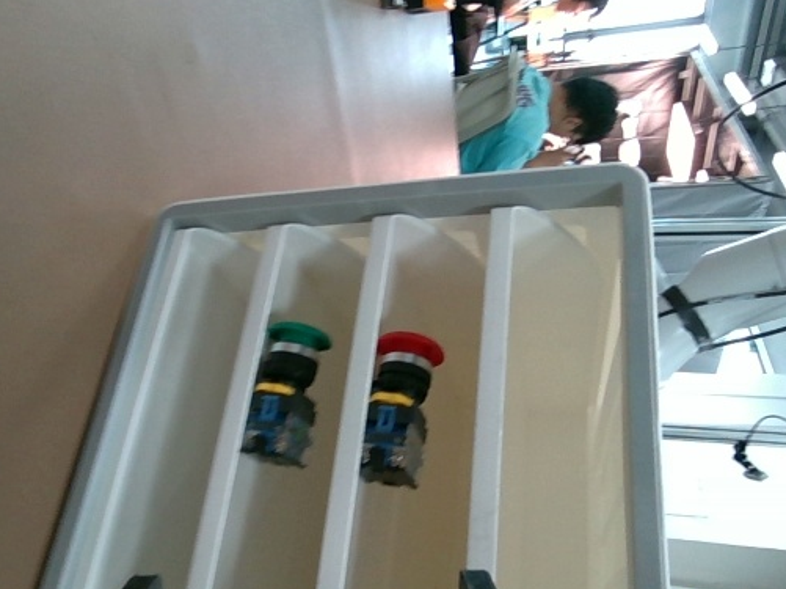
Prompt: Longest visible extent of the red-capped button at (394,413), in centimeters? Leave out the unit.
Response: 8.0

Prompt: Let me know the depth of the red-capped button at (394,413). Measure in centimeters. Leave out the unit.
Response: 30.1

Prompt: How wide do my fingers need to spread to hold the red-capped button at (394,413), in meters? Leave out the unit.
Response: 0.028

